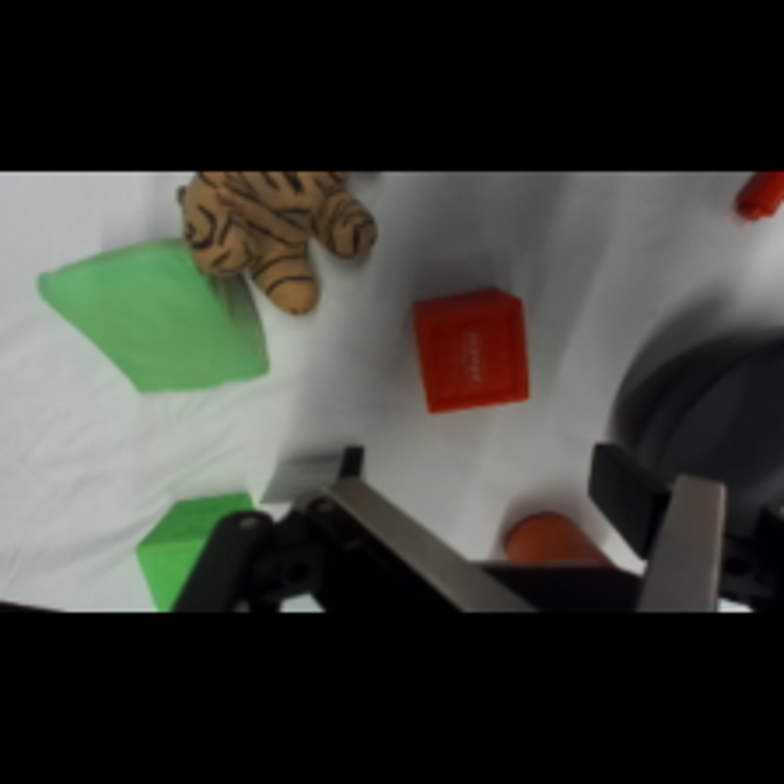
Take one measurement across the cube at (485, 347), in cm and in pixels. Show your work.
Real size: about 5.4 cm
Opposite edges: (421, 358), (522, 342)
Apparent size = sqrt((522 - 421)^2 + (358 - 342)^2) = 102 px
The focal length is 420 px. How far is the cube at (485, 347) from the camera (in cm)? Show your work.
Distance from the camera = focal length * real size / apparent size = 420 * 5.4 / 102 = 22.2 cm
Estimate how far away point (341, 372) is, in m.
0.282
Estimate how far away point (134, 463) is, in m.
0.305
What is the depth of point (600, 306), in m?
0.267
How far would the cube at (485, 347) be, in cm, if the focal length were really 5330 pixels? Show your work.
Distance from the camera = focal length * real size / apparent size = 5330 * 5.4 / 102 = 282.2 cm
